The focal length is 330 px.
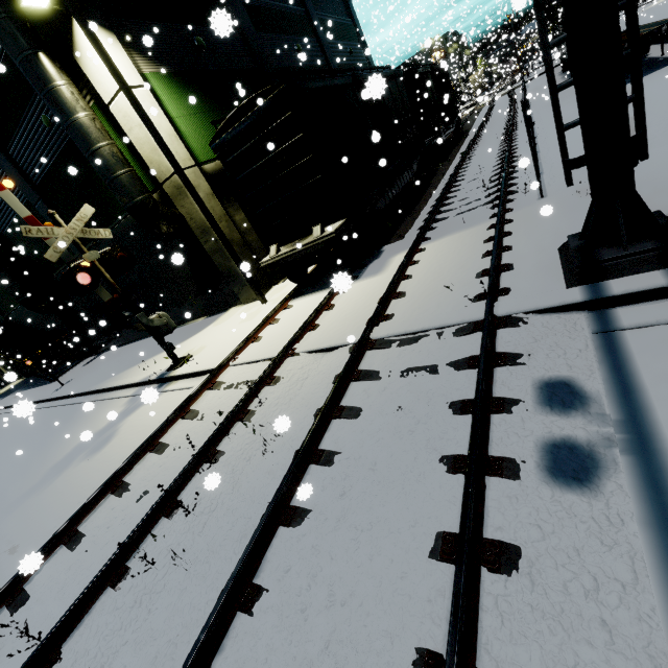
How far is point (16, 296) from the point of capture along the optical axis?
18359 mm

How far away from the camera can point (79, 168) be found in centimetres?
1269

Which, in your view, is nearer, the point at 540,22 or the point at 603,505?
the point at 603,505

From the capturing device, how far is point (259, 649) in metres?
2.77

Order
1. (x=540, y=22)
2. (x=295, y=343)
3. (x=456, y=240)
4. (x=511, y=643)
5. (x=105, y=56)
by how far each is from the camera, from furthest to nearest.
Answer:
1. (x=105, y=56)
2. (x=456, y=240)
3. (x=295, y=343)
4. (x=540, y=22)
5. (x=511, y=643)

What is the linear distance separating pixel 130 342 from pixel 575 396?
2113 centimetres

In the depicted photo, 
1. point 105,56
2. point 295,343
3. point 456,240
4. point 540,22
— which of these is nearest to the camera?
point 540,22

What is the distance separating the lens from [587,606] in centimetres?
212

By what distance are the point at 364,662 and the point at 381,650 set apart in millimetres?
140

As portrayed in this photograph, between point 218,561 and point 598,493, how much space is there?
372cm

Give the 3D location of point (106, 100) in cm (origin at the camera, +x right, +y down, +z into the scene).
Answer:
(-694, -713, 1021)

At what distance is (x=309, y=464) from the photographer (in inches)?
165

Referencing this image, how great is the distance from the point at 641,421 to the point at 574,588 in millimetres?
1676

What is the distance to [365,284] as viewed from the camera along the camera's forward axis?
337 inches

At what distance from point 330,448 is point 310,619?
1.78 meters

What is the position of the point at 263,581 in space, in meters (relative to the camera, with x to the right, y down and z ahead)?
(-0.68, 2.39, 3.23)

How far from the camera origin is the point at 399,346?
552cm

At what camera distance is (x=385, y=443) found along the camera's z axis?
13.0 feet

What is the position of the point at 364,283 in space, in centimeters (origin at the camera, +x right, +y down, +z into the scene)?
(80, -131, 866)

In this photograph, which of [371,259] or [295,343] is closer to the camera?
[295,343]

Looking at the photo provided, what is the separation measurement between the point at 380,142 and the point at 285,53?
22.0 feet

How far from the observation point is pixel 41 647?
367cm

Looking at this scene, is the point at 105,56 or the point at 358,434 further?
the point at 105,56
